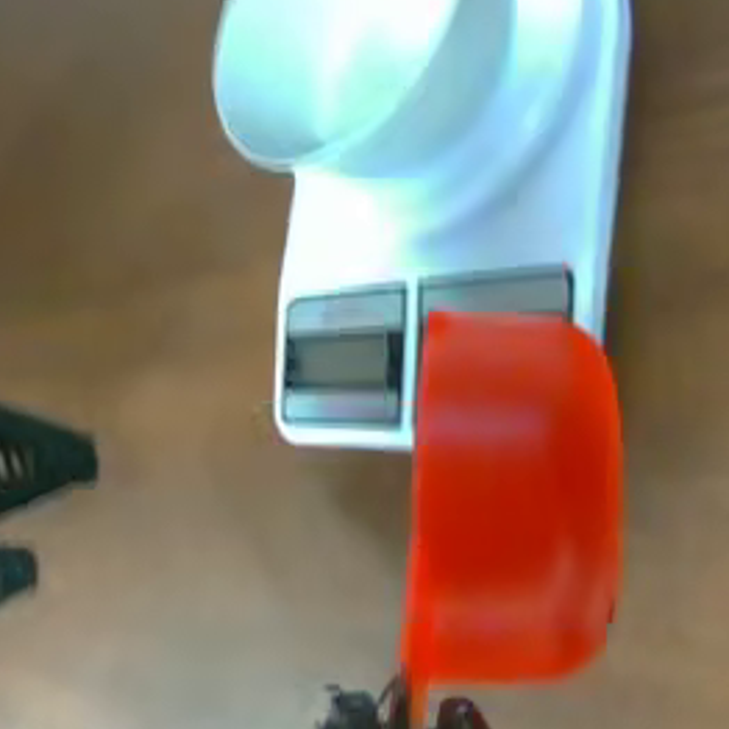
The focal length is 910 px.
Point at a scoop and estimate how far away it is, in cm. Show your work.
Position in the image: (513, 594)
Edges: (507, 683), (529, 316)
Apparent size = √((529 − 507)² + (683 − 316)²) = 368 px
True size ≈ 4.3 cm
Distance = focal length × true size / apparent size = 910 × 4.3 / 368 = 10.6 cm
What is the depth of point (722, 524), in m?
0.281
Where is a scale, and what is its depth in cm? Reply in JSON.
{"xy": [474, 232], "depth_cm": 33.4}
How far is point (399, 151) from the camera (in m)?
0.308
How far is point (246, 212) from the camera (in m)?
0.462
